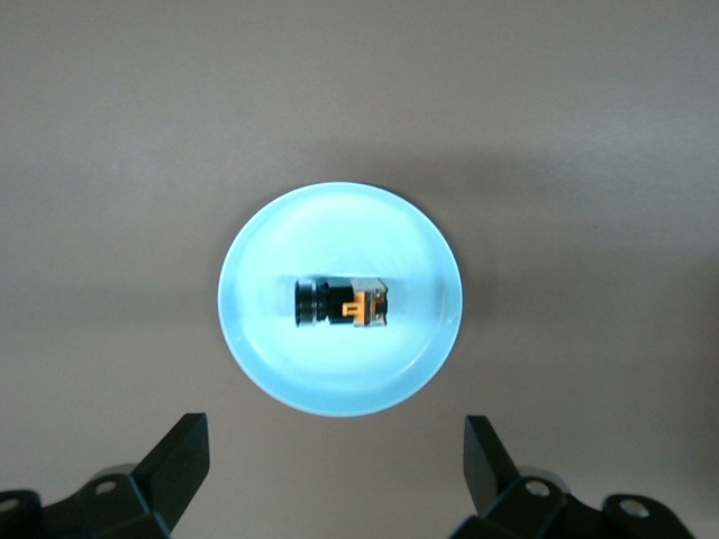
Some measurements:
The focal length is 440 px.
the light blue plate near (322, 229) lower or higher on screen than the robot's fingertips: higher
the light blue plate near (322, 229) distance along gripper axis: 6.7 in
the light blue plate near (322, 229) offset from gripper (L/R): left by 0.8 in
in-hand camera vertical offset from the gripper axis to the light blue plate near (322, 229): up by 3.2 in
